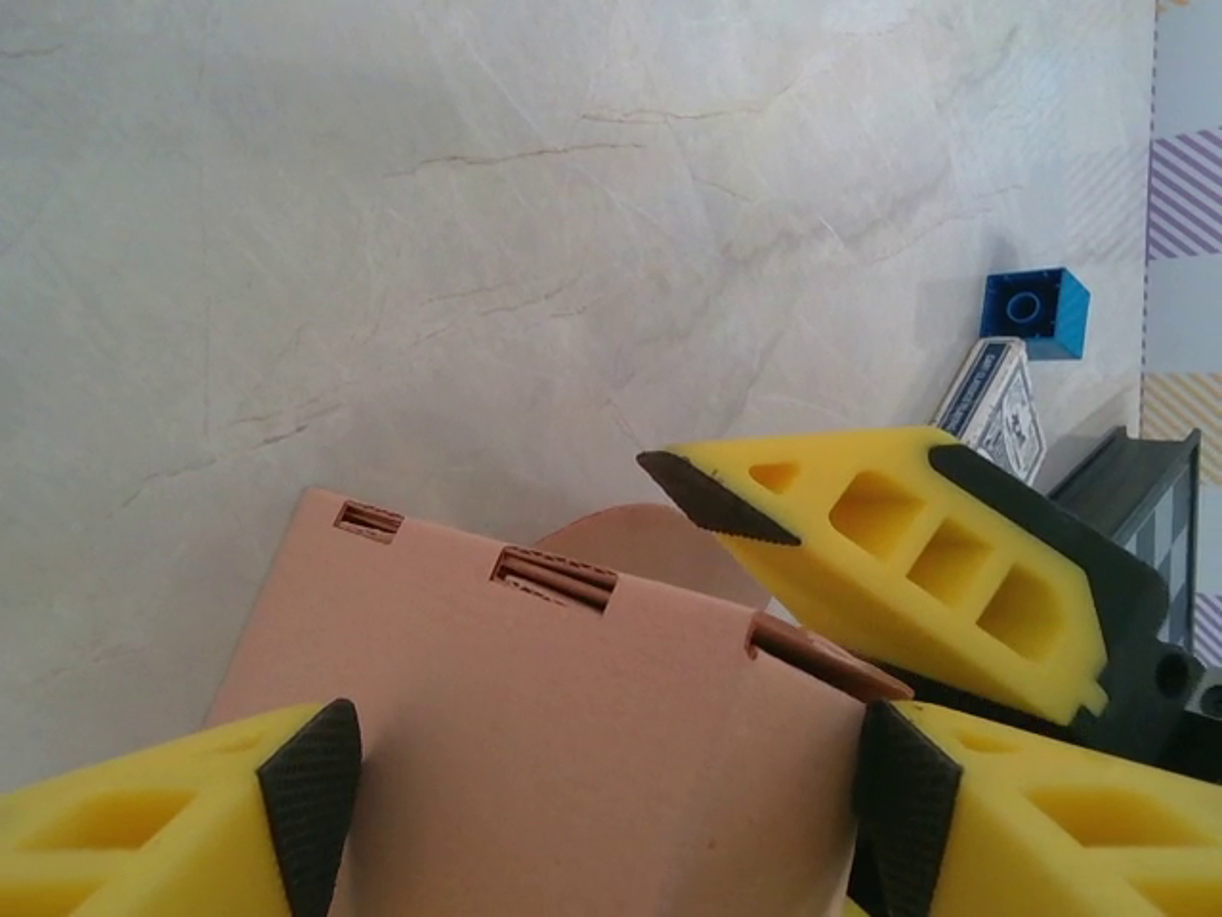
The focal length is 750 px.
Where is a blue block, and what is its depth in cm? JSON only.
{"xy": [1041, 306], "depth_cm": 32.3}
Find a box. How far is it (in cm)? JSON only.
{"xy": [986, 409], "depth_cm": 30.4}
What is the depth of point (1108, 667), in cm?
10.2
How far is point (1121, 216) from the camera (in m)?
0.47
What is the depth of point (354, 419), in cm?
14.5
